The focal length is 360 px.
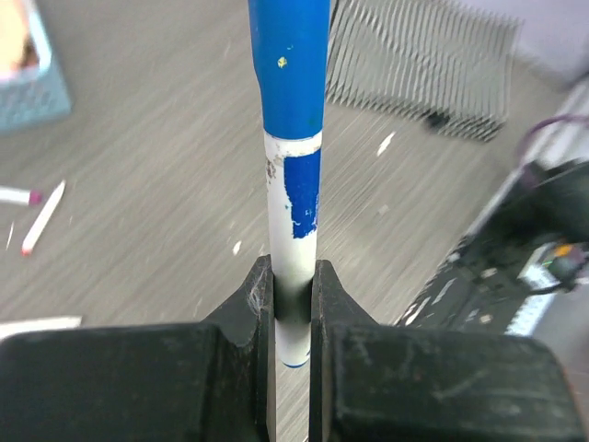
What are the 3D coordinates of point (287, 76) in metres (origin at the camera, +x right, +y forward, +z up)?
(-0.002, 0.077, 0.031)

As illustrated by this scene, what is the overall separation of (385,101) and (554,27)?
312 millimetres

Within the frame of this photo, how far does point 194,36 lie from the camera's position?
0.482 metres

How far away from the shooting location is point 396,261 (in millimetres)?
430

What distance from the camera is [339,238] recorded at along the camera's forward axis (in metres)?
0.428

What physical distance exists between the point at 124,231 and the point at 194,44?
0.872 ft

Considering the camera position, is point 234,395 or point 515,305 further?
point 515,305

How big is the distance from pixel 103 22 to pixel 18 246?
0.305 metres

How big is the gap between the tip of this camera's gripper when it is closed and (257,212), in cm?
28.0

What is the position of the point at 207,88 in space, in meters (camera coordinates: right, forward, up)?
(-0.112, 0.462, 0.172)

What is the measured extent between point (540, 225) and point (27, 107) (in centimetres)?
57.8

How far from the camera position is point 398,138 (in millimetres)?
478

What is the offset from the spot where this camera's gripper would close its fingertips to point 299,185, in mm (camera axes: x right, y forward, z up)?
(3, -54, 27)

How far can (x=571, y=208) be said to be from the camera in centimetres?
33.6

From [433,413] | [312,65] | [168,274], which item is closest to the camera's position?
[433,413]

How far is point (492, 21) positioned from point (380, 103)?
232 mm

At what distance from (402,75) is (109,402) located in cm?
54.0

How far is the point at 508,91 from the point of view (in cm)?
52.5

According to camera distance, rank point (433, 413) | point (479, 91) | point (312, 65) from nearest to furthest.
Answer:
point (433, 413), point (312, 65), point (479, 91)

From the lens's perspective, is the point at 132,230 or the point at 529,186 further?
the point at 529,186

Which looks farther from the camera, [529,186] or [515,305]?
[529,186]

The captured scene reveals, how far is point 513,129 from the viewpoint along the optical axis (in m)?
0.507

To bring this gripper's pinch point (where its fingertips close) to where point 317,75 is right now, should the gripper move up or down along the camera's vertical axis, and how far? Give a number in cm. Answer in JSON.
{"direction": "up", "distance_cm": 4.9}

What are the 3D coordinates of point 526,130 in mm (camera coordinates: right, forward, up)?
(332, 510, 132)

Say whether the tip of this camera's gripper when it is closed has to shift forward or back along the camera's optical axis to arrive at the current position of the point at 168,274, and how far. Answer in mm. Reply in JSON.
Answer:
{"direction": "forward", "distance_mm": 242}

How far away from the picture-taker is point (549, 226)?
1.210 feet

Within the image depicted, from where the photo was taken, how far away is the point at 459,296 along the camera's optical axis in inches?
16.79
